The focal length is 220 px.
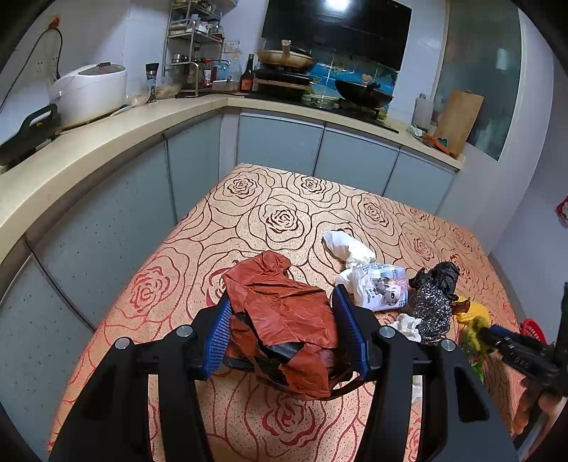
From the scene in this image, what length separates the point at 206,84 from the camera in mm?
925

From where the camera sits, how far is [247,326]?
0.093 m

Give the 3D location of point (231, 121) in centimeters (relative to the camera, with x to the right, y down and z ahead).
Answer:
(-22.9, -50.2, 84.2)

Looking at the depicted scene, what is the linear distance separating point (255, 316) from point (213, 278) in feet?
0.522

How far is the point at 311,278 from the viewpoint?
260 mm

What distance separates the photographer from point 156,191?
488 mm

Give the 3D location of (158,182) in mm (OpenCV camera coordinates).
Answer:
(-325, -138, 489)

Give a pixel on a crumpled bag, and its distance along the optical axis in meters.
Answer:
(284, 320), 0.093 meters

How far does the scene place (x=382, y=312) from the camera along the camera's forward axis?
0.757 feet

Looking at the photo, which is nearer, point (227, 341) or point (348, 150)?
point (227, 341)

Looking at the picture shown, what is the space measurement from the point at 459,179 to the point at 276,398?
1214 mm

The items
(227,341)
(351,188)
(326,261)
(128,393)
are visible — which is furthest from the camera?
(351,188)

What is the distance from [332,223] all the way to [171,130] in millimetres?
477

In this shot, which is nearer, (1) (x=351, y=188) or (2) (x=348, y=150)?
(1) (x=351, y=188)

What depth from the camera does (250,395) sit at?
14.7 centimetres

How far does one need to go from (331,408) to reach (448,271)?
0.682ft

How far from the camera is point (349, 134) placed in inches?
32.94

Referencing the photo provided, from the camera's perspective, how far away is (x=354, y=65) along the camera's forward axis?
1.021 meters
